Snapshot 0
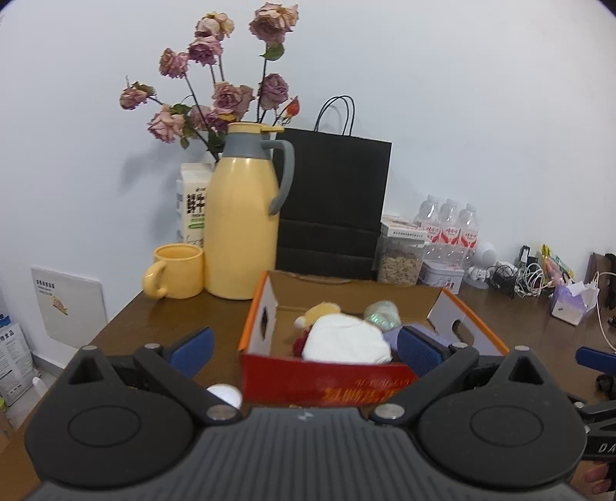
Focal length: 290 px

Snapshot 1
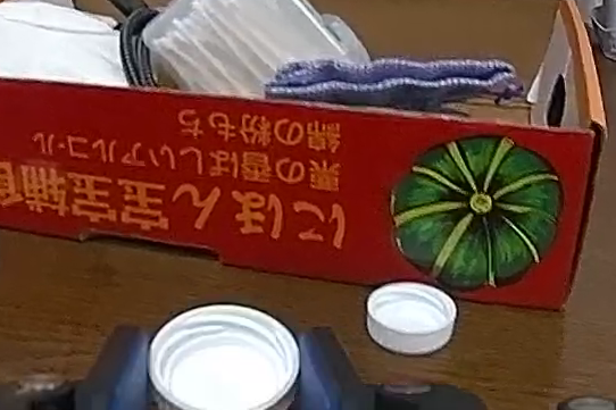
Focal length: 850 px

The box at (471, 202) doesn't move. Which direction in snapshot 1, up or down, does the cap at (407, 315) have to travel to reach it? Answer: up
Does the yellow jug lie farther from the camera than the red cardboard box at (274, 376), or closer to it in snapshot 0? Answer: farther
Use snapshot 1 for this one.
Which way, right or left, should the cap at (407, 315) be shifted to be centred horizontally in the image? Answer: left
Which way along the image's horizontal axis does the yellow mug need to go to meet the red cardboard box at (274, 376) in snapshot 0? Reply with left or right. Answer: right
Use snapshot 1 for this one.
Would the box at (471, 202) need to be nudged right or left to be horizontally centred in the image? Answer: left
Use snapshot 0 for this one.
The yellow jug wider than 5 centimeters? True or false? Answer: True
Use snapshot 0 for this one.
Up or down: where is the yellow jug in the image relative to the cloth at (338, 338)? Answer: up
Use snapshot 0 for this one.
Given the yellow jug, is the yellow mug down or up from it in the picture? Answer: down
